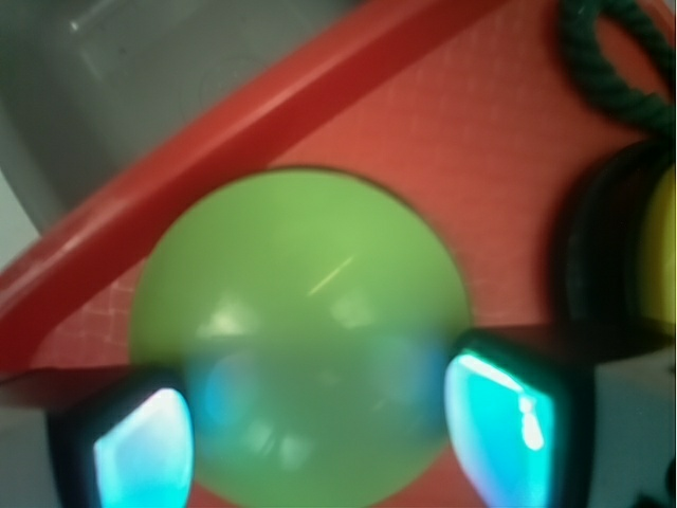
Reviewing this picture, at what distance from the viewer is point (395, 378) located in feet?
0.226

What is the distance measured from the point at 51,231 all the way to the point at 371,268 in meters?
0.083

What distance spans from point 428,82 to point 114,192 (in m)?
0.096

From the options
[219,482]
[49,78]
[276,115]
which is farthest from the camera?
[49,78]

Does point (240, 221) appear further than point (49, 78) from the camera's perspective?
No

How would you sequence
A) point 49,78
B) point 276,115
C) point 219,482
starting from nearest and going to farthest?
point 219,482 → point 276,115 → point 49,78

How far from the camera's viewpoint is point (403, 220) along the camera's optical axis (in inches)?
2.83

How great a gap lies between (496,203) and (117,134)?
16.8 cm

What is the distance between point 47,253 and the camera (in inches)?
3.40

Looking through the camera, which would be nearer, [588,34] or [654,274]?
[654,274]

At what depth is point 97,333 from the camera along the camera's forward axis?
10.0cm

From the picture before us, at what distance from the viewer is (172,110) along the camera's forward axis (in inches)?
6.61

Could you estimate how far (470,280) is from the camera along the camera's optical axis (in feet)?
0.332

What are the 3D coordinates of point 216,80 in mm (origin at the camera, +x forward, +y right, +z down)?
(170, -52, -89)

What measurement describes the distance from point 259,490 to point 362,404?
2.7cm

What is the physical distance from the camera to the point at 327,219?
2.78 inches

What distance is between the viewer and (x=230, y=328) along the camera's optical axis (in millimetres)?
70

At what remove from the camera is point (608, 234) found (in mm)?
85

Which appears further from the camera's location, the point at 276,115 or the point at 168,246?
the point at 276,115

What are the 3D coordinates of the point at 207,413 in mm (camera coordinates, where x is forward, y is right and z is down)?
(69, -23, 31)

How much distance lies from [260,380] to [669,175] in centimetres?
10.8

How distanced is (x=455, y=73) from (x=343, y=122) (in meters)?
0.039

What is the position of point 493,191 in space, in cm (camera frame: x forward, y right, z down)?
(10.3, 5.1, -2.0)
